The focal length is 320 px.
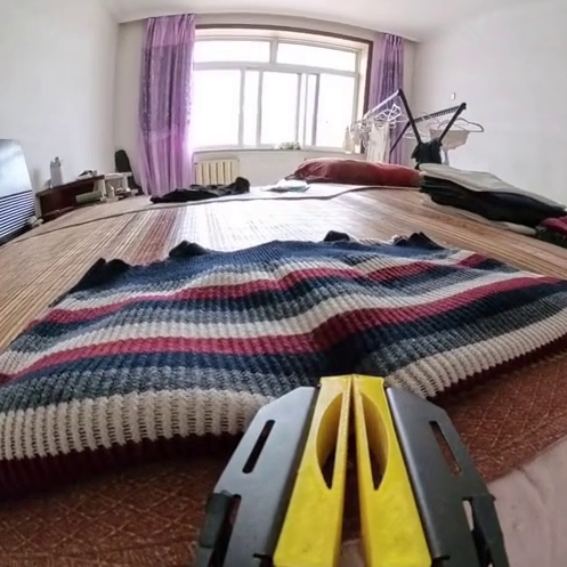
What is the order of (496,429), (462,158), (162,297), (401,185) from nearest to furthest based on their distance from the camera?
(496,429), (162,297), (401,185), (462,158)

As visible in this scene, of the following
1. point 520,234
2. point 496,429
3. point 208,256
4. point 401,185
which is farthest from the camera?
point 401,185

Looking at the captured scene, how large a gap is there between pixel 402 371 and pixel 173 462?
0.165 m

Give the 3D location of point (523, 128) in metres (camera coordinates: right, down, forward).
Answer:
(2.687, -2.115, 3.088)

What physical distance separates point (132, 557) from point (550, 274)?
714 millimetres

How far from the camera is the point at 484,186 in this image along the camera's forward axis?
938 mm

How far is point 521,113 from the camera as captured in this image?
3070 mm

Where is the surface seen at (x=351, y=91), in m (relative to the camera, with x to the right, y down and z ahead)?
(1.049, -3.538, 5.422)

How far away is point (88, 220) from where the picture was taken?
133.0cm

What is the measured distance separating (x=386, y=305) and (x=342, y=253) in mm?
170

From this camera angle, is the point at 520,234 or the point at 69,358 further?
the point at 520,234

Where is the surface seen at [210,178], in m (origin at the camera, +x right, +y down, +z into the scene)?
(-1.194, -1.723, 5.233)

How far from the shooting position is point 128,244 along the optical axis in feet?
2.555

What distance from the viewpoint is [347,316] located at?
281 mm

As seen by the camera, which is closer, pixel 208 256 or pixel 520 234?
pixel 208 256

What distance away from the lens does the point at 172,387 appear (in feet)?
0.610

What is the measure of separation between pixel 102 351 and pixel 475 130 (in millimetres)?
4544

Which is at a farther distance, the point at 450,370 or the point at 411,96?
the point at 411,96

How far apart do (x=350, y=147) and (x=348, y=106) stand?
0.896 meters

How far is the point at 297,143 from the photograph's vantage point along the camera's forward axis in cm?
551.7

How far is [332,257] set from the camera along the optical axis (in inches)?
17.85

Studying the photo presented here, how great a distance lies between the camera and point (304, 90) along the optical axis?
5.258 metres

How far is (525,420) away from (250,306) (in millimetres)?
273
